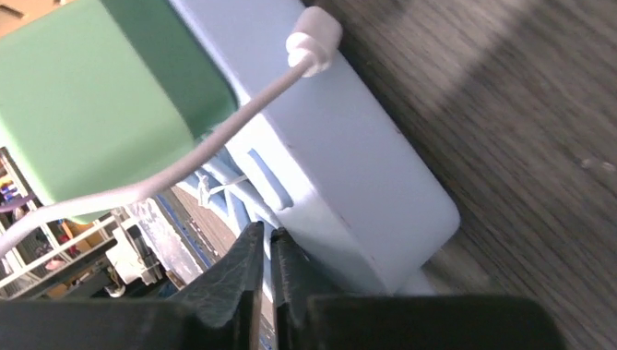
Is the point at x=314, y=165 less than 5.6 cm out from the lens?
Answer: no
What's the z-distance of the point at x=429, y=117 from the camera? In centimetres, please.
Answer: approximately 9.3 cm
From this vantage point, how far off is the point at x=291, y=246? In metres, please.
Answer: approximately 0.116 m
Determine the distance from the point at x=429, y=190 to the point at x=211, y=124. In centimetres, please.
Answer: approximately 5.2 cm
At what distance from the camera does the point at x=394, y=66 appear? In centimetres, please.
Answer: approximately 9.3 cm
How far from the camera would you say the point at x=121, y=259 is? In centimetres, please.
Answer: approximately 105.8 cm
